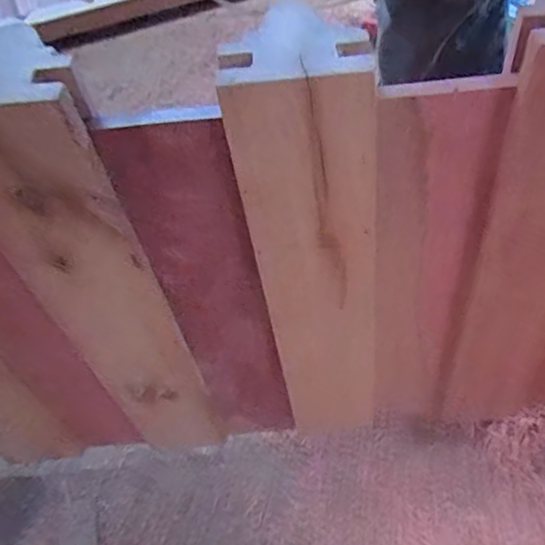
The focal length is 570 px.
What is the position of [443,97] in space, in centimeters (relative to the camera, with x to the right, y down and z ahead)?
(8.8, -8.9, 29.3)

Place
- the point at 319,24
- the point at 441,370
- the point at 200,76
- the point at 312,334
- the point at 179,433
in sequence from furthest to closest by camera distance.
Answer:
the point at 200,76, the point at 179,433, the point at 441,370, the point at 312,334, the point at 319,24

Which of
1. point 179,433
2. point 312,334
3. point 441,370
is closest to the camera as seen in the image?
point 312,334

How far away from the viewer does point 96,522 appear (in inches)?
25.39

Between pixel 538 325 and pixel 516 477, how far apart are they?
259 millimetres

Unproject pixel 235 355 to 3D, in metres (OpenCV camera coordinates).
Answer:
(-0.030, 0.069, 0.472)

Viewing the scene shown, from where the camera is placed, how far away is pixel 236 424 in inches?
21.82

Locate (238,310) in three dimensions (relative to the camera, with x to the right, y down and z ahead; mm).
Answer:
(-25, 29, 423)

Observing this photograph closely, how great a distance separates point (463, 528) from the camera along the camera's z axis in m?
0.567

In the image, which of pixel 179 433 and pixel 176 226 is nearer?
pixel 176 226

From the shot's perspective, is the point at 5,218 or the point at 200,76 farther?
the point at 200,76

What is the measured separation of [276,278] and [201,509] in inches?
14.96

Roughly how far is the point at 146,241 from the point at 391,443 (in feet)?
1.367

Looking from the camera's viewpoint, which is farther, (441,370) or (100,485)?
(100,485)

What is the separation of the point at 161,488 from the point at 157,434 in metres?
0.159

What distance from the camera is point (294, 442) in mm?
666

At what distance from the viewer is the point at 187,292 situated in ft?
1.326

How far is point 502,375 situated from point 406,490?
0.698ft

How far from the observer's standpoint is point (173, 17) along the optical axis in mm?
1271

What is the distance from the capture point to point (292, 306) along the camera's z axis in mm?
397

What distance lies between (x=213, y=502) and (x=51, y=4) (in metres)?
1.181

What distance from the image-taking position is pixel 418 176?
1.074ft

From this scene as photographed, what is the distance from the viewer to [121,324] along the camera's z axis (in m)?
0.402
